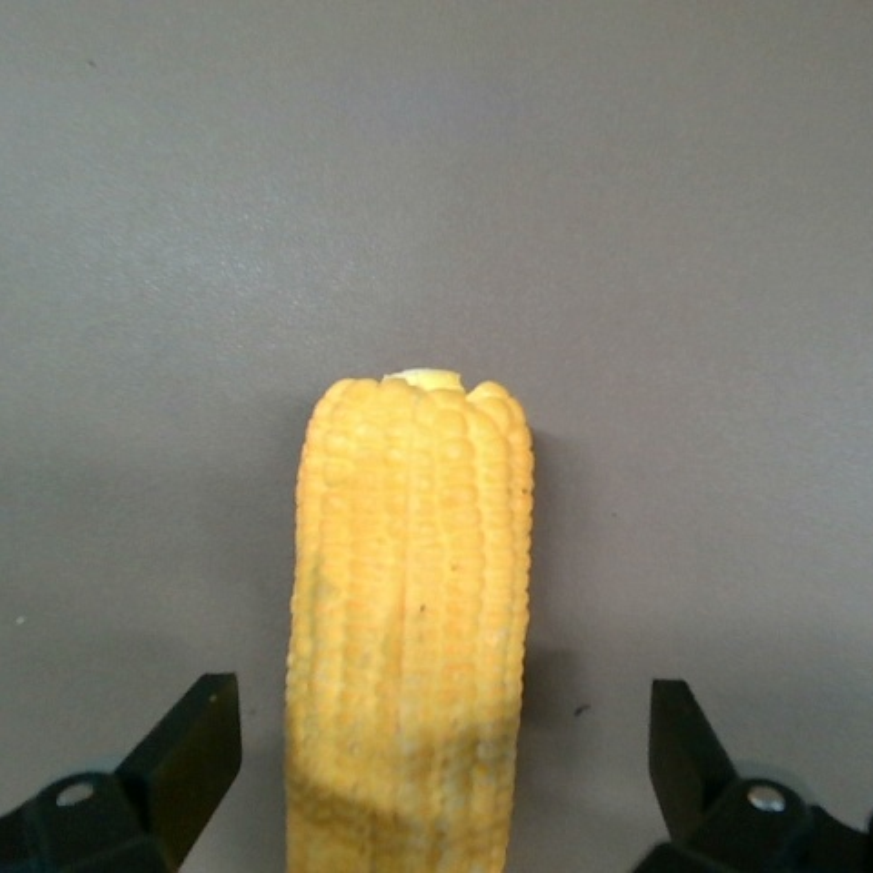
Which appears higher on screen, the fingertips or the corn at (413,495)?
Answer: The corn at (413,495).
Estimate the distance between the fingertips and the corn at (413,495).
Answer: Approximately 5.7 centimeters.
